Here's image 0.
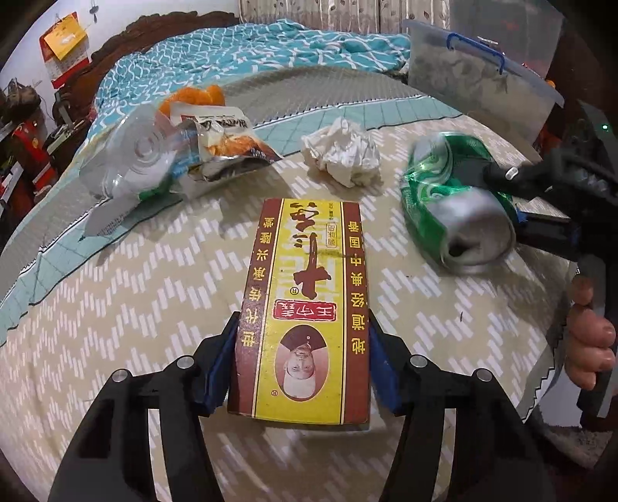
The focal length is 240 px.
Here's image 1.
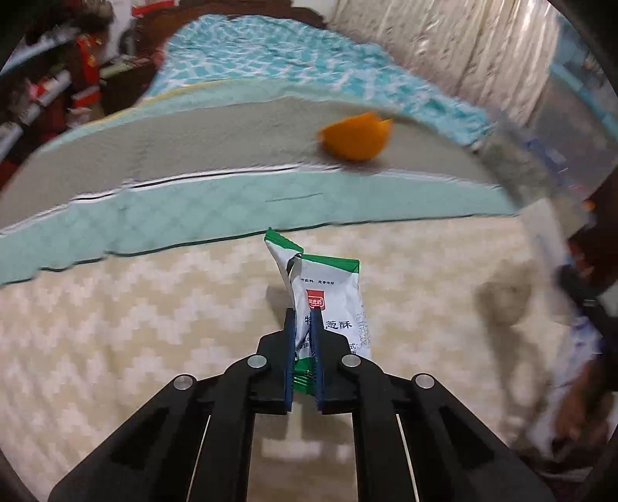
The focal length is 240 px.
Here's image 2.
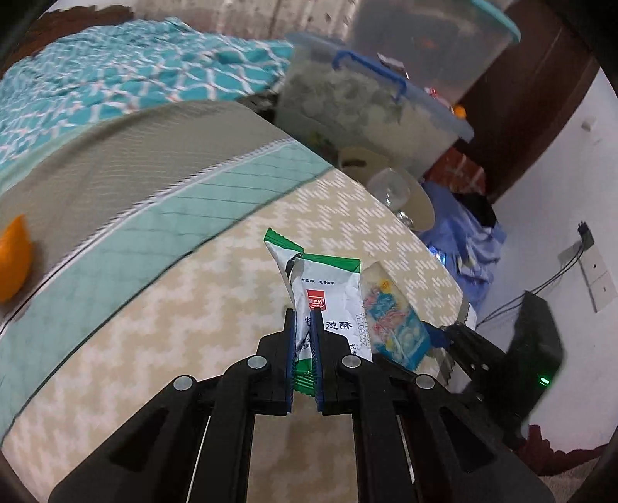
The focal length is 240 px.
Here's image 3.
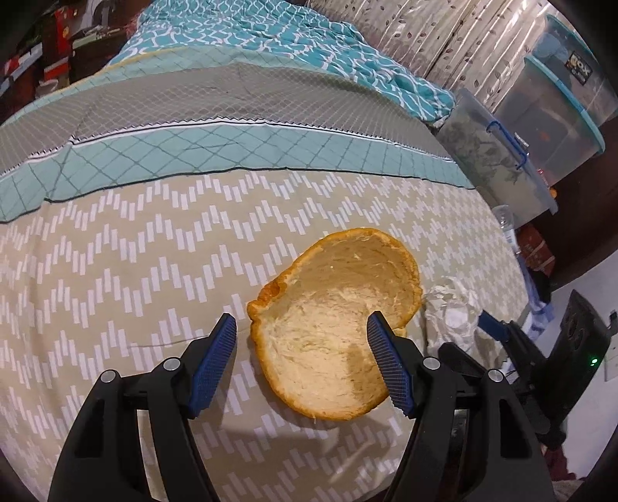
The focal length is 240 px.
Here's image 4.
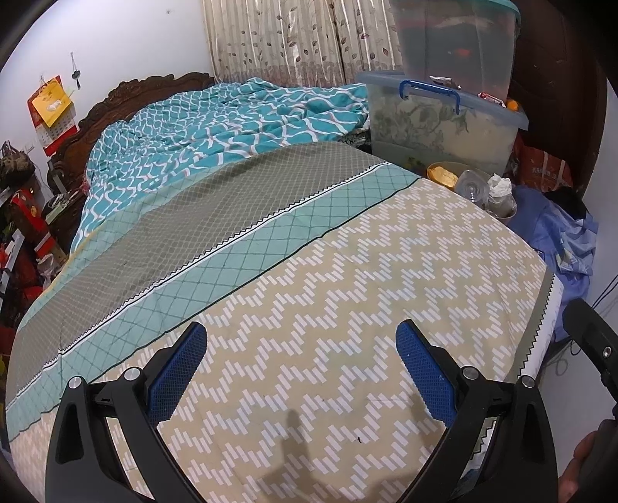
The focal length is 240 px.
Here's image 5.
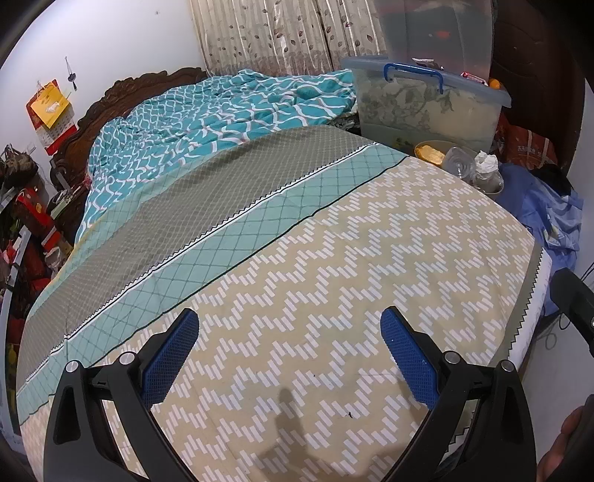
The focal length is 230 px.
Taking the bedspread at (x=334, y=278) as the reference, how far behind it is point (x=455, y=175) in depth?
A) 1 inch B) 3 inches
B
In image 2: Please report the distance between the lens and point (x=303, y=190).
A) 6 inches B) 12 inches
B
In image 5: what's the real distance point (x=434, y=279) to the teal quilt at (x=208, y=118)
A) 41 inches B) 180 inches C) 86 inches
A
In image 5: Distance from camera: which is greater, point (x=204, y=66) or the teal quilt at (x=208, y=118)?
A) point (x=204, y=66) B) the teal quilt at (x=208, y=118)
A
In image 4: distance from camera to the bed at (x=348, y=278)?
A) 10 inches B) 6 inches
A
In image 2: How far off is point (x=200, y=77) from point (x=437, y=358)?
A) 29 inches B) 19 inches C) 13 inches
A
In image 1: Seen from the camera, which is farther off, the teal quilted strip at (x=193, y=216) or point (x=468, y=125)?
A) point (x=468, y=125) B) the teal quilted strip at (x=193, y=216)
A
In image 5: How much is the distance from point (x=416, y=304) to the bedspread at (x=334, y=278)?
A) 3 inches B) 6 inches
A
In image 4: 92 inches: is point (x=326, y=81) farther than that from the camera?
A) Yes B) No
B
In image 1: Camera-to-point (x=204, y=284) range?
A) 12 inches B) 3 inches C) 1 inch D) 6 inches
D
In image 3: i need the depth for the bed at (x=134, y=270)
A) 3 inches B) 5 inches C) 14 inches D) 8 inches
B
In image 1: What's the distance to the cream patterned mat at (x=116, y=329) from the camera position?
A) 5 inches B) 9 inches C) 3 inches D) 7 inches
A
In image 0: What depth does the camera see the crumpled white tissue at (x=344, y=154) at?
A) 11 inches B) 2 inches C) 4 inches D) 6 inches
D
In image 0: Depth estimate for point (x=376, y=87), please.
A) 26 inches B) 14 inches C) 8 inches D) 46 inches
B
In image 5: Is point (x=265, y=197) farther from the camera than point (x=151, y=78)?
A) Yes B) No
B
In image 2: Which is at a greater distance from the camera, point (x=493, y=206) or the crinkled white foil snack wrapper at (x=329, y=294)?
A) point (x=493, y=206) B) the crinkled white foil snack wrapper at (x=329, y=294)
A
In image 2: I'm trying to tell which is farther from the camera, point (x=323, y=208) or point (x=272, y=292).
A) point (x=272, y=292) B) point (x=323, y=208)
B
